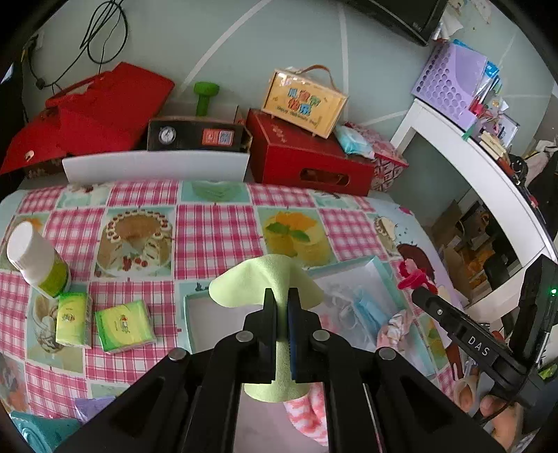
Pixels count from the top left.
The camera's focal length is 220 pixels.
### Please determine whether point (129, 309) is closer to the camera than point (339, 283).
A) Yes
B) No
A) Yes

### Is point (212, 255) set back farther from the camera than point (357, 237)?
A) Yes
B) No
B) No

### What's the depth of point (380, 251) in this frame?
A) 0.247 m
B) 0.384 m
B) 0.384 m

### Checking: how far is point (242, 230) from my camera right now?
A) 0.147 m
B) 0.313 m
B) 0.313 m

### Less than 0.2 m between the lens and point (310, 239)?
A) No
B) Yes
A) No

